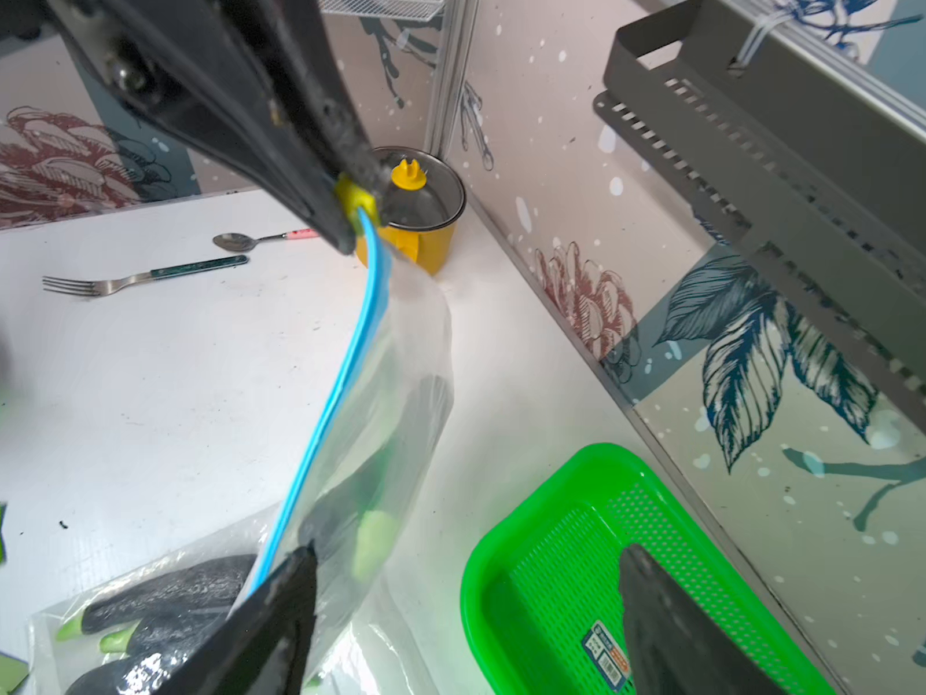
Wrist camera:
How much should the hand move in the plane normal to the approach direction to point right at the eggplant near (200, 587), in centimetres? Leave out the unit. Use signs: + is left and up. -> +24.5, -25.2
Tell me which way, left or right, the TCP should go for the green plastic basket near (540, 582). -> right
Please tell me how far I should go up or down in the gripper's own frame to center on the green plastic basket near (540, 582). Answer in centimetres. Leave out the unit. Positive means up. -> -34.4
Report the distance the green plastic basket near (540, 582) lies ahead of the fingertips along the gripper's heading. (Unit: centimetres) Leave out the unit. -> 22.6
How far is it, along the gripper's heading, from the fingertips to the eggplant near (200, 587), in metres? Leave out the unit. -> 0.157
